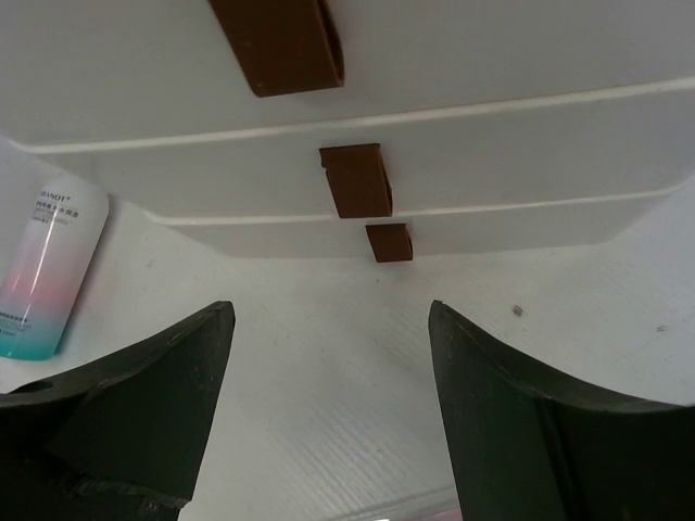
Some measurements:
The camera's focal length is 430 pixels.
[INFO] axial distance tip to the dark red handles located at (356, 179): 3 cm
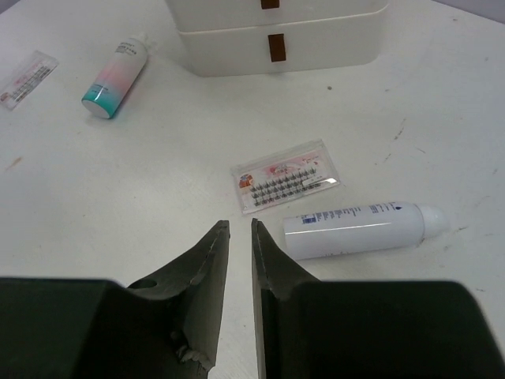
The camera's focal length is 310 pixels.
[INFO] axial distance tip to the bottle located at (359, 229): 8 cm
